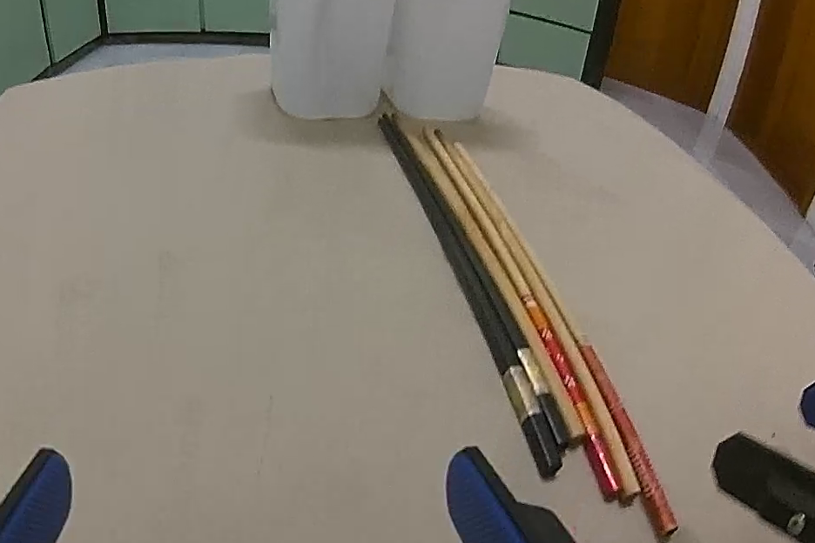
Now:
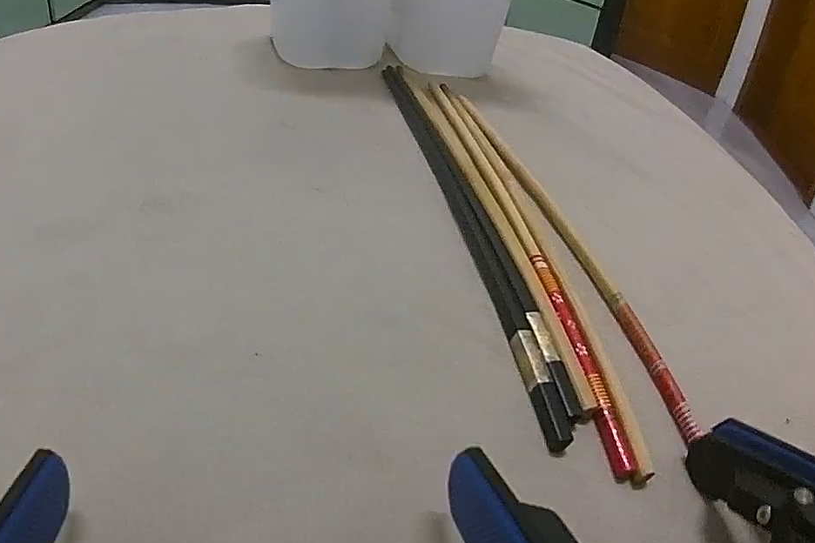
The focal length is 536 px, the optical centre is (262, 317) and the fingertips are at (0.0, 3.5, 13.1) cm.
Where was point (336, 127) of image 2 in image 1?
[338, 176]
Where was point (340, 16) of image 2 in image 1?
[337, 67]
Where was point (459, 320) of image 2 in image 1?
[452, 359]
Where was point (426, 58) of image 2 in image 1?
[420, 104]
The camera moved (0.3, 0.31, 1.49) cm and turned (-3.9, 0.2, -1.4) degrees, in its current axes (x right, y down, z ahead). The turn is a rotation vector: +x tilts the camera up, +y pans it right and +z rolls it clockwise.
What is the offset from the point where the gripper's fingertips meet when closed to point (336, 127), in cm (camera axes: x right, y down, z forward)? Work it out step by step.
Same point in image 1: (338, 176)
Lens distortion: too large to triangulate
Depth by eye ≈ 23.7 cm
Right of the camera ≈ 3.5 cm
Down from the camera ≈ -8.8 cm
From the fingertips = (right, down, depth) − fingertips = (3.5, -8.8, 23.7) − (0.0, 3.5, 13.1) = (3.5, -12.3, 10.6) cm
If I closed now, would that point be between the fingertips? no
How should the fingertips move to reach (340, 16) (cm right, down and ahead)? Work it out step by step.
Same point in image 1: (337, 67)
Lens distortion: too large to triangulate
Depth by eye ≈ 25.7 cm
Right of the camera ≈ 4.3 cm
Down from the camera ≈ -16.4 cm
From the fingertips = (right, down, depth) − fingertips = (4.3, -16.4, 25.7) − (0.0, 3.5, 13.1) = (4.3, -19.9, 12.6) cm
If I closed now, would that point be between the fingertips? no
